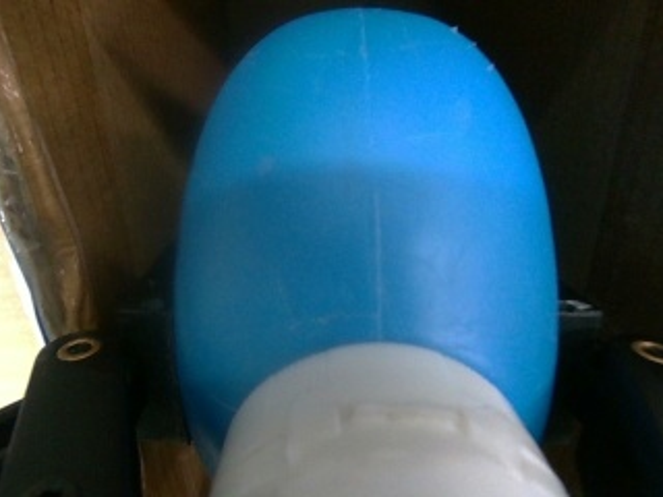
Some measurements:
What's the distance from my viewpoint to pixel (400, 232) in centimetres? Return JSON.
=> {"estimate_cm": 6.5}
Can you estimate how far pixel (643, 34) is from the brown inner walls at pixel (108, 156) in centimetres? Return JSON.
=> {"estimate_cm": 9.1}
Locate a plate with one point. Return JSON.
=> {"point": null}
